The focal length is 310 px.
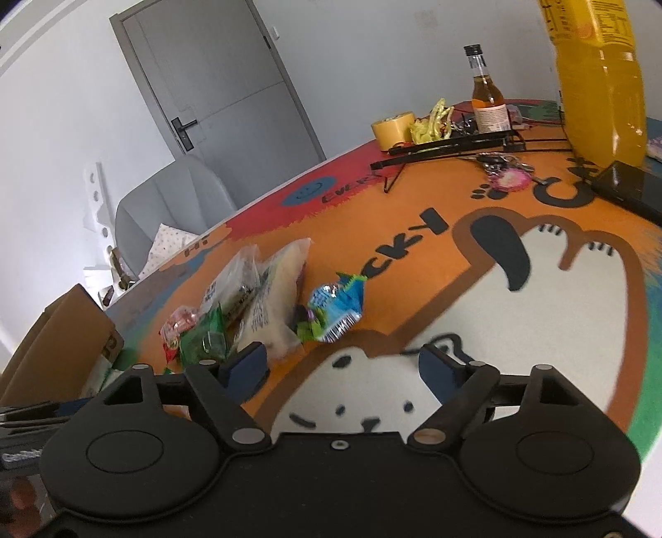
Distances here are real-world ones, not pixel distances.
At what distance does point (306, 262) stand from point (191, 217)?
91.1cm

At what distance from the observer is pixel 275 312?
20.3 cm

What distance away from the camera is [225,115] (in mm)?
1632

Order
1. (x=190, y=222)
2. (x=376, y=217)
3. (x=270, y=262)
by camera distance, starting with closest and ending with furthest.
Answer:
(x=270, y=262) → (x=376, y=217) → (x=190, y=222)

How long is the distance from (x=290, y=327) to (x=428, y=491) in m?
0.173

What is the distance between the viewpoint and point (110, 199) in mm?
1480

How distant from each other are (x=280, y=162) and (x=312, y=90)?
545mm

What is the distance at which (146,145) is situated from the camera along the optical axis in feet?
4.863

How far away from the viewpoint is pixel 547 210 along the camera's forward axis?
0.711ft

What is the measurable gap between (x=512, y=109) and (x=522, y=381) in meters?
0.472

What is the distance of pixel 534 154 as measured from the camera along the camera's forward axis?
304 mm

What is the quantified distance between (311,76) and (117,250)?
1.487 m

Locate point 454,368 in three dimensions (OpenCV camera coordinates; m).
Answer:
(0.039, 0.032, 0.097)

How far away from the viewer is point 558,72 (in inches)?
9.06

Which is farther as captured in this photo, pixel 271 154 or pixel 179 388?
pixel 271 154

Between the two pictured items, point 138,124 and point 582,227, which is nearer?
point 582,227

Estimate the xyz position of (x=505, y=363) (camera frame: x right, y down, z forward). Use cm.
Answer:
(8.6, 4.7, 13.9)

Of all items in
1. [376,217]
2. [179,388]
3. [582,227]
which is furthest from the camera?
[376,217]

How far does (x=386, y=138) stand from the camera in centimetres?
47.9

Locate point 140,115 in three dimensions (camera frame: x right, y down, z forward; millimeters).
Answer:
(-1197, -948, 1390)

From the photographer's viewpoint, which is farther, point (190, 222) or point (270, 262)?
point (190, 222)

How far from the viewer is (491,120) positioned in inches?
14.11

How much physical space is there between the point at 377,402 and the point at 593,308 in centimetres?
13.8
